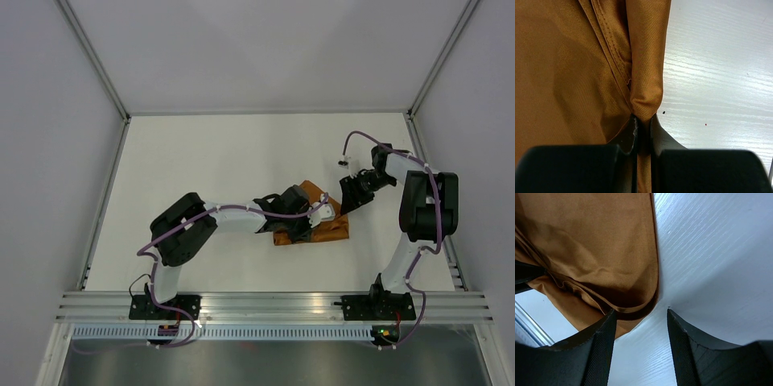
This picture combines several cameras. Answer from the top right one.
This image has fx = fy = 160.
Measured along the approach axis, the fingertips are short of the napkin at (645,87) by 1.0 centimetres.
